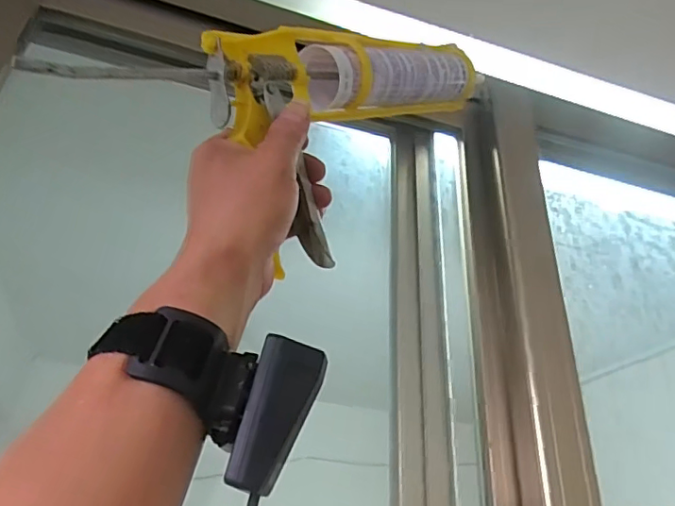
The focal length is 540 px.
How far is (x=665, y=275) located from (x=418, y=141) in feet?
0.96

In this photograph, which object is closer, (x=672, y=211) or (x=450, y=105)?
(x=450, y=105)

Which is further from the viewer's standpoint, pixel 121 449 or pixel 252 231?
pixel 252 231

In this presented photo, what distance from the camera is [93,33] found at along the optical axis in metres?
0.55

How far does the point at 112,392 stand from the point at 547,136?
646 mm

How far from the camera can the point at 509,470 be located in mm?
434

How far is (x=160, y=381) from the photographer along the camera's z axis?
22.2 centimetres

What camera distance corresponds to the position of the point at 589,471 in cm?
41.8

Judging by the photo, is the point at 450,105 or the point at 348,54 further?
the point at 450,105

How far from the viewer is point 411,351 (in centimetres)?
49.0

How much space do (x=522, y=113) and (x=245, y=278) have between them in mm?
426

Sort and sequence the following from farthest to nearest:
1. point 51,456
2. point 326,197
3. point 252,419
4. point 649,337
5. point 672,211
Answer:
1. point 672,211
2. point 649,337
3. point 326,197
4. point 252,419
5. point 51,456

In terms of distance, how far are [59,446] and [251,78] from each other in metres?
0.24

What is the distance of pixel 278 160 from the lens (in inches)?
11.93

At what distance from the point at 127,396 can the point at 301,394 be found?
0.255 ft

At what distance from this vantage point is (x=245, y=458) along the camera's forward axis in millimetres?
233

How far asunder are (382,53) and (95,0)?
1.076 feet

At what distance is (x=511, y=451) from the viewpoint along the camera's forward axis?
441mm

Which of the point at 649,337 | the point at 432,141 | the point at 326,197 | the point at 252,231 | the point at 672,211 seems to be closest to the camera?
the point at 252,231

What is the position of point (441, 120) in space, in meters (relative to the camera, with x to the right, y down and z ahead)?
(0.116, -0.148, 0.608)

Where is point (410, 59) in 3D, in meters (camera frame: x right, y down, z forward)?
(0.060, -0.161, 0.453)

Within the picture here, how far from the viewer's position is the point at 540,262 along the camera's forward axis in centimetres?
50.5

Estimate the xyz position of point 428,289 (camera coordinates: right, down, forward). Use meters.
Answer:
(0.087, 0.035, 0.525)
